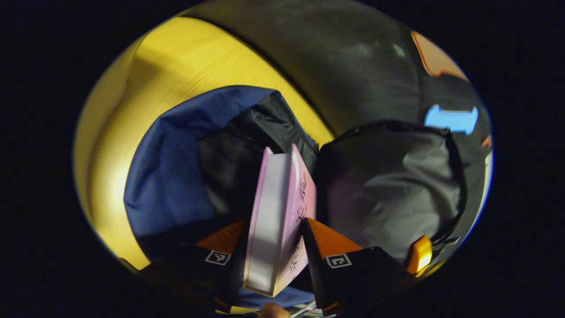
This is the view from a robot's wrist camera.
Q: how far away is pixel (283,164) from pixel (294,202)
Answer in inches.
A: 1.4 in
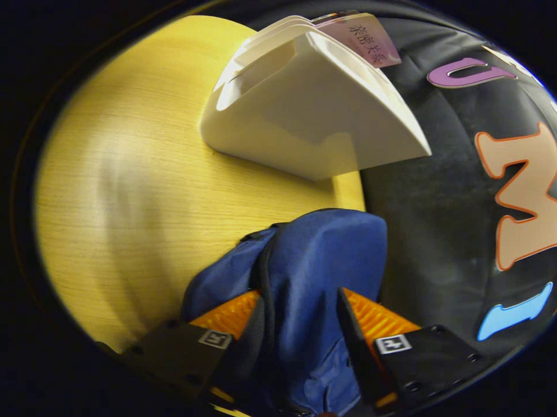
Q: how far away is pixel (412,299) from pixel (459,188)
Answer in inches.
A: 14.1 in
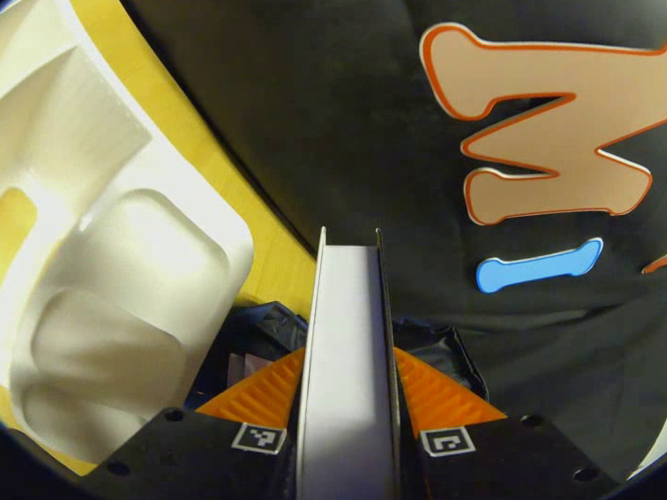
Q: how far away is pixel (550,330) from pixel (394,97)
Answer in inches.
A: 38.0 in
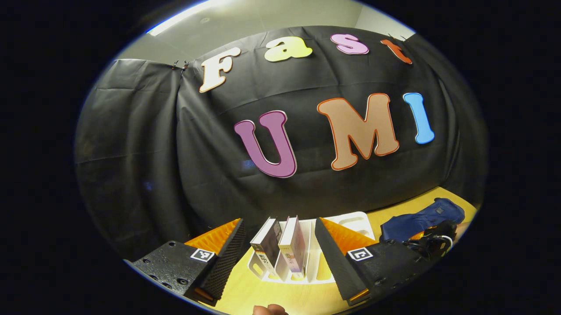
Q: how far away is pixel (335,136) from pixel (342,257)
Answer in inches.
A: 19.3 in
